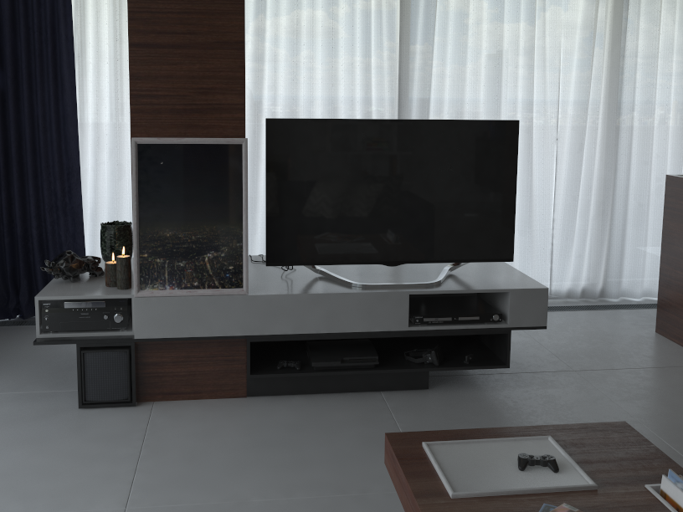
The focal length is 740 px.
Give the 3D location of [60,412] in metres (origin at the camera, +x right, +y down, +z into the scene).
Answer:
(-1.24, 0.68, 3.31)

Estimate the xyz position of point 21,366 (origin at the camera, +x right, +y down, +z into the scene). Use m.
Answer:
(-1.65, 0.57, 3.84)

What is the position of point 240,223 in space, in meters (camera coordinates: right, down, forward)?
(-0.45, -0.15, 3.30)

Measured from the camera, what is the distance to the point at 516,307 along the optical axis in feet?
11.6

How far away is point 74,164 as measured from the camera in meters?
4.52

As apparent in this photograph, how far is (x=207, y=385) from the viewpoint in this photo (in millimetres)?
3454

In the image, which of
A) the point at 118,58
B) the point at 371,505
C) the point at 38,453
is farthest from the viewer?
the point at 118,58

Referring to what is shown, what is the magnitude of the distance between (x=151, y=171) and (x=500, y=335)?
1834 mm

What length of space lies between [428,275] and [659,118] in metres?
2.46

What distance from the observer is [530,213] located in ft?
16.5

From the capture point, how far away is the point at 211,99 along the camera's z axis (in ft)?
10.5

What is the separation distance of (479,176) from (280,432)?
1518 mm

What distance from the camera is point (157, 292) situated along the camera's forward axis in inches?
129

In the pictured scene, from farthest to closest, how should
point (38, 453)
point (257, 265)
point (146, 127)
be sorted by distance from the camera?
point (257, 265)
point (146, 127)
point (38, 453)

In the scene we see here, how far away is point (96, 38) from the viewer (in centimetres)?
446

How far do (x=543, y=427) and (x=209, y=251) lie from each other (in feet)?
5.29

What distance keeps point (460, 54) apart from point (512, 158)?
56.0 inches

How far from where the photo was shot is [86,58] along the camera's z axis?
4.49 m

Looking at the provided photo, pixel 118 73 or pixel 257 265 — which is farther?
pixel 118 73

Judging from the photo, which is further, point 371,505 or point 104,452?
point 104,452

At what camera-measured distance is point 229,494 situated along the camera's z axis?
2660 millimetres

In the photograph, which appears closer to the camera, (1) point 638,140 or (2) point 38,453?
(2) point 38,453

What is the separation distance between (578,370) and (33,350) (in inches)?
115
